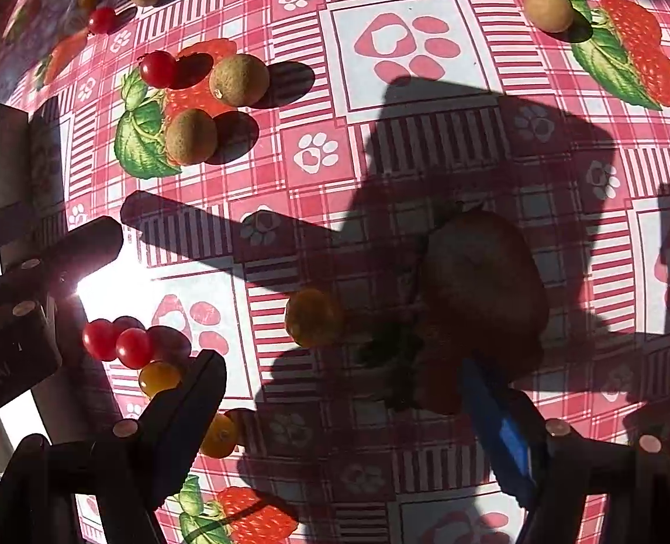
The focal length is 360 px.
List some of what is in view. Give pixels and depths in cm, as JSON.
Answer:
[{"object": "shaded orange tomato", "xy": [313, 318], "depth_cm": 13.4}, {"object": "lone longan", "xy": [549, 8], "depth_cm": 10.6}]

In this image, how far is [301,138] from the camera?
0.150 m

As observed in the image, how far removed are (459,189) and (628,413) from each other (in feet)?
0.456

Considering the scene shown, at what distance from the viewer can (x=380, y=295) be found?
0.477ft

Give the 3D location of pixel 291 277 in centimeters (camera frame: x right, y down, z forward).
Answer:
(-1.8, 0.3, 15.2)

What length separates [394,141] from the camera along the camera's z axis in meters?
0.143

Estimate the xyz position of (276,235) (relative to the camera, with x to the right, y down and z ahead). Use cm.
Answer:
(-2.5, -1.6, 15.3)

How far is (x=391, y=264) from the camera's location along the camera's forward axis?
0.473ft

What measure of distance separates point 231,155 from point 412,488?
0.581 feet

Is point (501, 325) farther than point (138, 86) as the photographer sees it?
No

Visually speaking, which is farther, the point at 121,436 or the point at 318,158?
the point at 318,158

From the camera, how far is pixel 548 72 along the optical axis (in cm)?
12.6

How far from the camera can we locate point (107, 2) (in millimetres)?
181

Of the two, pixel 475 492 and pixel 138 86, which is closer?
pixel 475 492

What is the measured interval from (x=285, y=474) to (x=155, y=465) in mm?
108

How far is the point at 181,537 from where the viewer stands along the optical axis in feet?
0.557

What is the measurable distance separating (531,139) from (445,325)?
88 mm

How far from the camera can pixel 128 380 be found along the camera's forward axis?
17.4 centimetres
